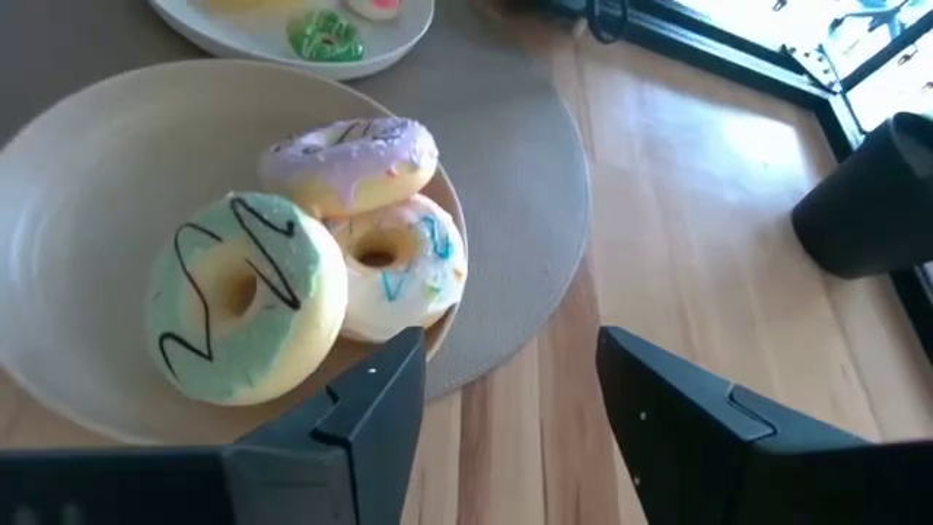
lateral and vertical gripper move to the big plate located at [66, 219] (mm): 189 to the left / 3 up
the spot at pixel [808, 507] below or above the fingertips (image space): below
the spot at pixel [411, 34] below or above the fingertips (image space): above
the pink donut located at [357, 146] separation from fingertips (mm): 129
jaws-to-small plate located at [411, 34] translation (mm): 56 to the left / 92 up / 275 forward
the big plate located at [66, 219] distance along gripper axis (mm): 101
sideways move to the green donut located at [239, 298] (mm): 101 to the left
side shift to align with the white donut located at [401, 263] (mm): 44 to the left
